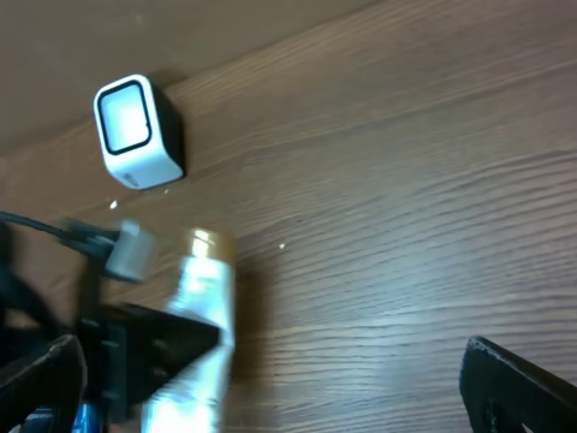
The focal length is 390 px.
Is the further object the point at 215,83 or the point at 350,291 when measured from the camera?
the point at 215,83

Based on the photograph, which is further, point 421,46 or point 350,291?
point 421,46

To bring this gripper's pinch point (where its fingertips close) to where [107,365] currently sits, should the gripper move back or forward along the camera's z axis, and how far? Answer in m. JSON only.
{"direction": "forward", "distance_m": 0.149}

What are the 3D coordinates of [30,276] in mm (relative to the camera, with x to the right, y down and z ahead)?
(-385, 89, 562)

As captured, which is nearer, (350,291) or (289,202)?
(350,291)

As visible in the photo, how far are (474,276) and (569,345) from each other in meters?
0.087

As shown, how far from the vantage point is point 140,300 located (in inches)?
19.01

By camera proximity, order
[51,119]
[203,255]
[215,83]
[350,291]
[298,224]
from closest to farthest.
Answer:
[203,255] < [350,291] < [298,224] < [215,83] < [51,119]

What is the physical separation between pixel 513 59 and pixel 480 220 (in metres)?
0.180

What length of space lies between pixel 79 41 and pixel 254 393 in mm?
484

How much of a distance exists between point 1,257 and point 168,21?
39.3 centimetres

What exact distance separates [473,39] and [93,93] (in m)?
0.525

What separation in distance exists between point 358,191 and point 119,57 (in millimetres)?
378

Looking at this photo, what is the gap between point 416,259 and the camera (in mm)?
389

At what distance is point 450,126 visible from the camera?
0.417 metres

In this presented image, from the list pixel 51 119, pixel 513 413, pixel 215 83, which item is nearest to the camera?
pixel 513 413

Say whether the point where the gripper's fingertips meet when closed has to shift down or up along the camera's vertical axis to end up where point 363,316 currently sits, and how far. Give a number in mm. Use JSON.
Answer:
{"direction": "down", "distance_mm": 65}

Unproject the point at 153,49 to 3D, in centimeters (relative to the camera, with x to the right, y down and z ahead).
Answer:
(-18.5, -22.8, 52.2)

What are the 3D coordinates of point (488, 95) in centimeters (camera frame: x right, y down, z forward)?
(20.8, -12.6, 41.3)

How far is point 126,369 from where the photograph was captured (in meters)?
0.242

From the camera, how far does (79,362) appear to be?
0.305 ft

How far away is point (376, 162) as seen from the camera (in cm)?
43.2

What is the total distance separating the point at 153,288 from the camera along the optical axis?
48.2 centimetres

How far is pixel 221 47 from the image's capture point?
53.2cm

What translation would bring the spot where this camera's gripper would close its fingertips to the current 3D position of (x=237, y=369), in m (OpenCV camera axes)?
(-0.050, 0.130, 0.320)

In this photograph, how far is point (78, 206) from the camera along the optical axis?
1.867 ft

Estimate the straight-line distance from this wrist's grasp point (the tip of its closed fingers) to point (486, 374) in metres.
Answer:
0.048
